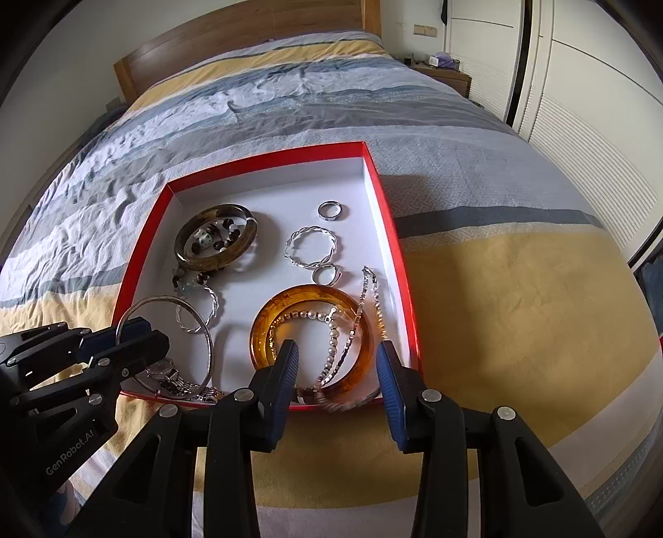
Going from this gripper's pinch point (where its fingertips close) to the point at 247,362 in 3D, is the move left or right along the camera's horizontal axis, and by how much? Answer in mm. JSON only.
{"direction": "left", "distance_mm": 59}

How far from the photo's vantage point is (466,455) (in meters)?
0.049

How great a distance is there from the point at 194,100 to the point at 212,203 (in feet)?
2.536

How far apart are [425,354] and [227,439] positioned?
0.118 metres

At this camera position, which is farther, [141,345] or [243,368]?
[243,368]

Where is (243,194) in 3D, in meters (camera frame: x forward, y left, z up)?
(0.233, 0.094, 0.088)

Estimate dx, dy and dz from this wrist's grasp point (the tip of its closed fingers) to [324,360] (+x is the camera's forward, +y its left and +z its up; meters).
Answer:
(0.020, 0.009, -0.011)

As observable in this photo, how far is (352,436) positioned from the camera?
121 mm

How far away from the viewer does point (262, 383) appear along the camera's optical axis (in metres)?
0.084

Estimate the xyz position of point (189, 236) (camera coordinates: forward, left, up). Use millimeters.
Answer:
(202, 134, 41)

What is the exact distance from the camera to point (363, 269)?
0.179 m

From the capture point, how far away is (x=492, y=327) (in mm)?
142

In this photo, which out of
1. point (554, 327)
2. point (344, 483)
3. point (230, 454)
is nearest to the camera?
point (230, 454)

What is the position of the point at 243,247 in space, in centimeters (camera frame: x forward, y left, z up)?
(18.8, 7.3, 2.7)

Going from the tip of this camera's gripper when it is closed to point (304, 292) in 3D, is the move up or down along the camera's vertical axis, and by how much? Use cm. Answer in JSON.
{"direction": "up", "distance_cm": 3.0}

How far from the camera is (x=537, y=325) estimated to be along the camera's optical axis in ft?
0.448

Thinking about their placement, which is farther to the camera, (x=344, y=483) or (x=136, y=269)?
(x=136, y=269)

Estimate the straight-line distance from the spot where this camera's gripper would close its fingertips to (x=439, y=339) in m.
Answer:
0.062

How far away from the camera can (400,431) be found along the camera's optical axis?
0.067 meters

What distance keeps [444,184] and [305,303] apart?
17.1cm

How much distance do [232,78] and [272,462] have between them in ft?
3.986

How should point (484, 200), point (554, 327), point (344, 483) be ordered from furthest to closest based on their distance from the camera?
point (484, 200) > point (554, 327) > point (344, 483)

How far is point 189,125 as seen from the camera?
44.3cm

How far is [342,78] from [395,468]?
0.777 metres

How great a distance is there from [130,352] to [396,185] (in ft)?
0.806

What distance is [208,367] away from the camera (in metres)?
0.149
